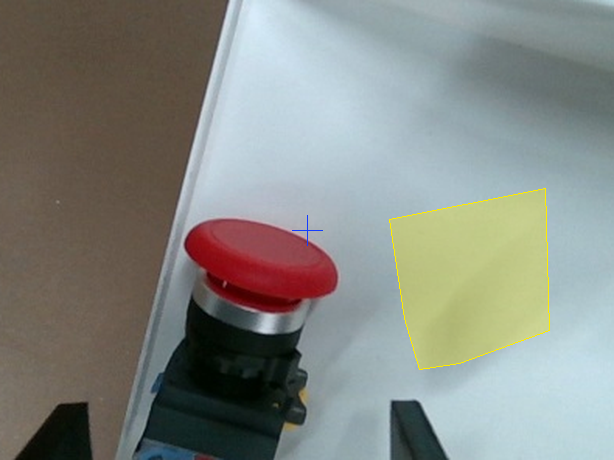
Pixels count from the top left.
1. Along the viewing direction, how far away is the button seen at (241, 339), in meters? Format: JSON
{"result_m": 0.160}
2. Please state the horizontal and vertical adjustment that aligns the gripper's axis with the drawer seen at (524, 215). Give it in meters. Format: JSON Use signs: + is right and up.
{"right_m": 0.084, "up_m": 0.054}
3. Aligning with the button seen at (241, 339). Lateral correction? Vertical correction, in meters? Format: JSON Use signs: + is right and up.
{"right_m": 0.001, "up_m": 0.023}
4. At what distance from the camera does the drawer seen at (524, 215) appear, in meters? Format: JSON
{"result_m": 0.178}
